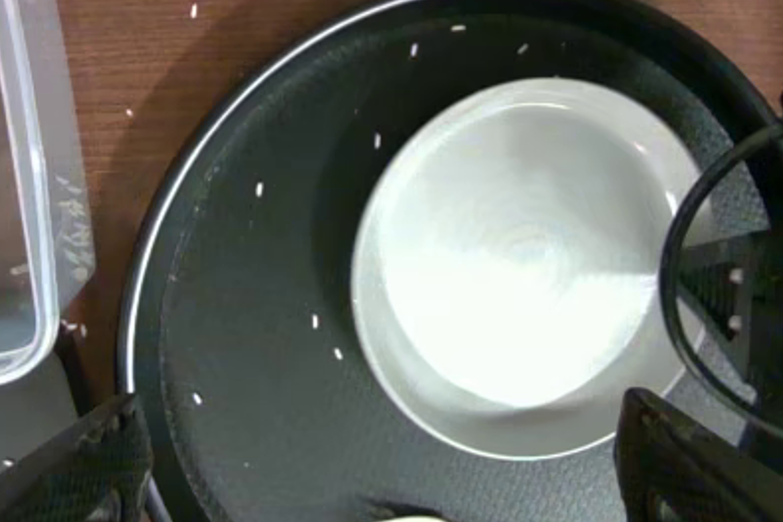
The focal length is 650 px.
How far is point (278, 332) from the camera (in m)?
0.312
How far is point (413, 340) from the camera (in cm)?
32.3
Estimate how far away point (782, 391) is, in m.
0.240
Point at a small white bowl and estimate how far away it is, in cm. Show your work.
Location: (530, 193)
Edge pixels: (505, 456), (536, 81)
Span in the image = √((536 − 505)² + (456 − 81)²) = 376 px
Actual span ≈ 18.9 cm
Depth = focal length × actual span / span in the image = 650 × 18.9 / 376 = 32.7 cm
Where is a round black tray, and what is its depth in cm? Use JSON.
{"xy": [292, 455], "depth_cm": 31.9}
